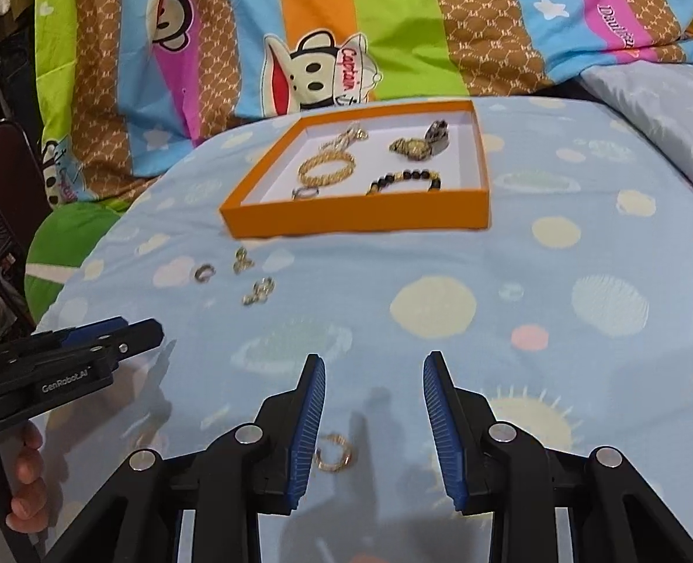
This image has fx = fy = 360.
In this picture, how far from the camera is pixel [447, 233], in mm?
241 mm
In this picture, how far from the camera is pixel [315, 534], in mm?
127 mm
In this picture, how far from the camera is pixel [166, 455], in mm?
169 mm
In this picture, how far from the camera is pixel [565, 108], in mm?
366 mm
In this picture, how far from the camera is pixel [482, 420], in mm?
82 mm
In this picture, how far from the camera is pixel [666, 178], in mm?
225 mm
